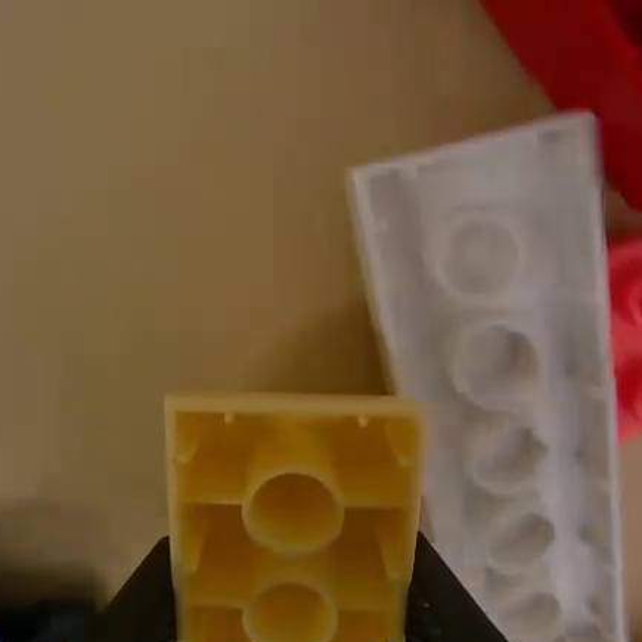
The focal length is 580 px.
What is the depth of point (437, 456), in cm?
9.5
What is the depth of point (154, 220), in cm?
9.3
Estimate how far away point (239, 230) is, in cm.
9.4
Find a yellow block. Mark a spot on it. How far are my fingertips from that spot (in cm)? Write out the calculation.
Where the fingertips would meet: at (288, 568), depth ≈ 9.5 cm
Yellow block: at (295, 568), depth ≈ 7.1 cm
Forward = object depth - fingertip depth = 7.1 - 9.5 = -2.4 cm
Right of the fingertips ≈ 0.1 cm
Down from the fingertips ≈ -0.9 cm
Total distance = √(forward² + right² + down²) = √((-2.4)² + 0.1² + (-0.9)²) = 2.6 cm
